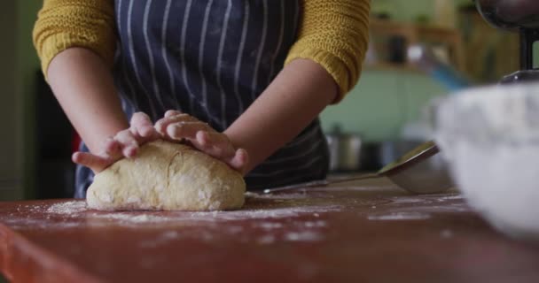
Let me know the depth of the ball of dough. I need it in cm. Return JSON.
=> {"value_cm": 126}
Which is the more faraway one, the metal spoon or the point at x=493, y=174? Return JSON.
=> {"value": "metal spoon"}
Quick one: depth of the point at x=264, y=2? I need it in cm. Return JSON.
=> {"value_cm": 149}
need distance the metal spoon at x=398, y=174 to the ball of dough at x=167, y=181
I need it in cm. Return JSON.
=> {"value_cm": 37}
Depth of the point at x=266, y=108 from the viewer? I need it in cm. Return JSON.
=> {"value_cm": 137}
